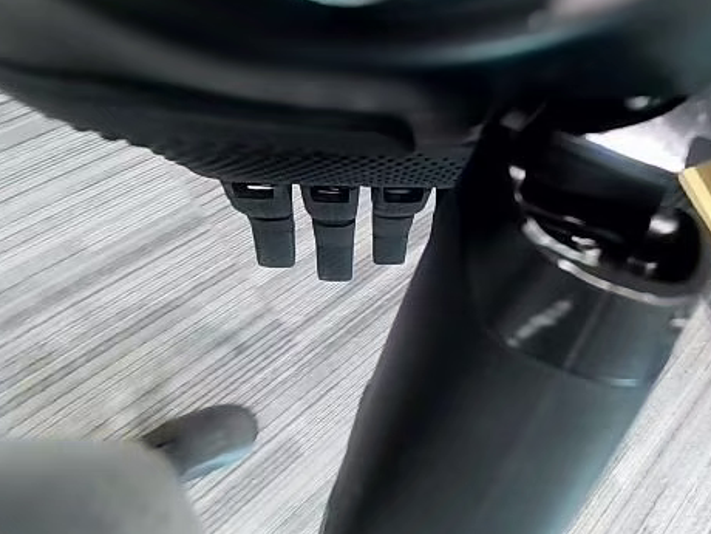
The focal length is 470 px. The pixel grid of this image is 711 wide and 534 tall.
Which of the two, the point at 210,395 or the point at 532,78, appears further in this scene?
the point at 210,395

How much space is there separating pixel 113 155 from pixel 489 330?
60.9 centimetres

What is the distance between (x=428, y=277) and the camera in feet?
0.22

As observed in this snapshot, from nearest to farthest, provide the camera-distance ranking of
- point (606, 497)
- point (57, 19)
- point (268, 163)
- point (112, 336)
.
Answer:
1. point (57, 19)
2. point (268, 163)
3. point (112, 336)
4. point (606, 497)

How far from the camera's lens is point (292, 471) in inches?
22.53

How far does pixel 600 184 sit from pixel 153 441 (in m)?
0.57

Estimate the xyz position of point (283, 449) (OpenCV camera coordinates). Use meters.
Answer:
(-0.086, 0.222, 0.572)

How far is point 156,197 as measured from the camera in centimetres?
57.7

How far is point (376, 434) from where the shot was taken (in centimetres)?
7.7

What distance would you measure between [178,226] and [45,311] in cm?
16.2

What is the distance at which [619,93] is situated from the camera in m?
0.05

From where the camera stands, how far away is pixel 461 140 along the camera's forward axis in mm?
65

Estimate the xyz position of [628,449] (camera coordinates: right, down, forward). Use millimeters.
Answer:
(455, 304, 749)

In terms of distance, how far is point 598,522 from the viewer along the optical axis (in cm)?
70.5

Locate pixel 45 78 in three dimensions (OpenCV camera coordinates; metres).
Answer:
(-0.035, -0.021, 0.056)

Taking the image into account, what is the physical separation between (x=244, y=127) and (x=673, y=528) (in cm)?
100.4

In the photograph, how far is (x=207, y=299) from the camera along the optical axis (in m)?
0.57

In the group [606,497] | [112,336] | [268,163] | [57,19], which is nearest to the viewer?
[57,19]

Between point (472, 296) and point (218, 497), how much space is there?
1.868 ft

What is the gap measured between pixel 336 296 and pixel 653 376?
57.3 cm

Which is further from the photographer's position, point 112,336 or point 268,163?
point 112,336

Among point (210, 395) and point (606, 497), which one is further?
point (606, 497)

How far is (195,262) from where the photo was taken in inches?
22.64
